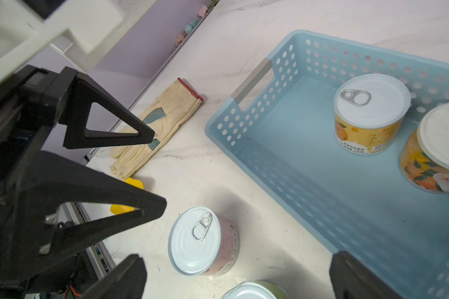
fingertip-to-white-topped can at column 204, row 236 distance (centimetres): 15.9
the blue basket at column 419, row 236 forward separation from the jaw tips along the approach axis (centimetres): 9.0
